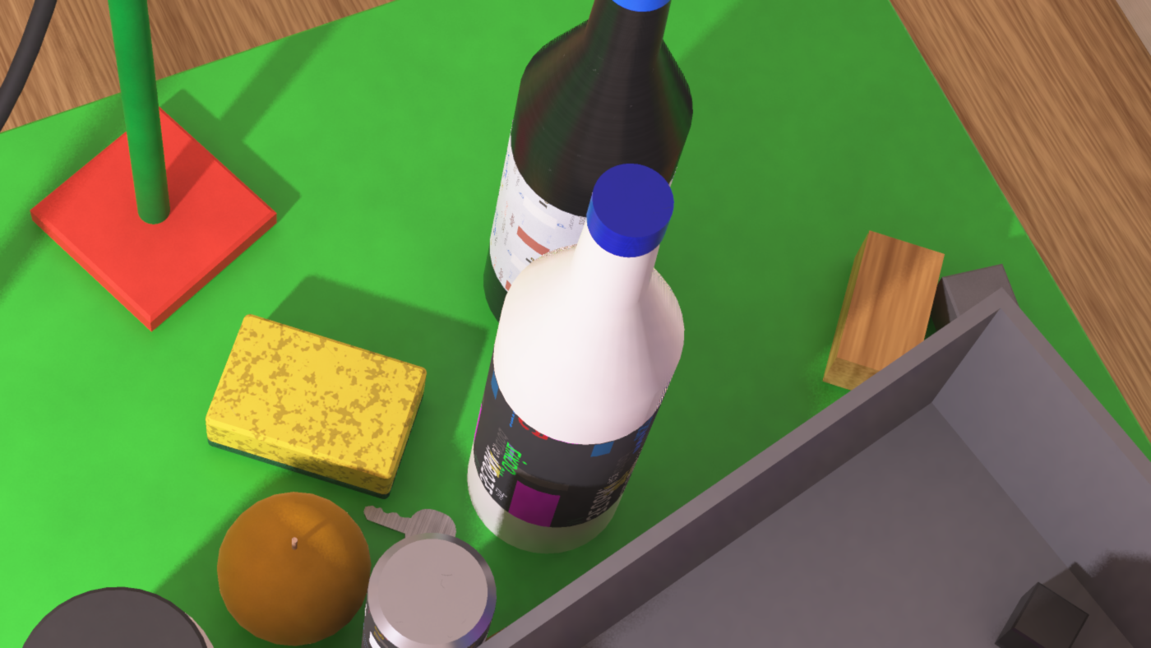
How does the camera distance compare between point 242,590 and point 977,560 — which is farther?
point 977,560

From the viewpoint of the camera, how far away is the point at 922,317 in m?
1.084

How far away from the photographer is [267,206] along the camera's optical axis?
1087 mm

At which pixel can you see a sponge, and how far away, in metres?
(316, 406), 1.028 metres

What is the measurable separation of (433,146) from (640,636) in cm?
28.0

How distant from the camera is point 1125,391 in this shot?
1987mm

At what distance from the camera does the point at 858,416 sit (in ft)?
3.238

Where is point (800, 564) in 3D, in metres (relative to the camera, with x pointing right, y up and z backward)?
(0.109, -0.117, -1.054)

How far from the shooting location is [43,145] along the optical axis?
43.37 inches

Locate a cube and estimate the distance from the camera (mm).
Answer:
(1042, 621), 1027 mm

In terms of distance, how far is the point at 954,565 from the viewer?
1063 millimetres

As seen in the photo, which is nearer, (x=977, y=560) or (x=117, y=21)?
(x=117, y=21)

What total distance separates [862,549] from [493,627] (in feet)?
0.607

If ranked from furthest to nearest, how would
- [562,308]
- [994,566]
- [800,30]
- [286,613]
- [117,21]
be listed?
[800,30], [994,566], [286,613], [117,21], [562,308]

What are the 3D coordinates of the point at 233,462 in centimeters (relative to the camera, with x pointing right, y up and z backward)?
(-16.5, -6.7, -104.6)

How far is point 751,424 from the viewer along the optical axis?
1.086 metres

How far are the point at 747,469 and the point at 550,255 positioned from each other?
138 millimetres

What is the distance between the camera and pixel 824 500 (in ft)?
3.506

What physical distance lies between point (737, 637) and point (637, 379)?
214mm
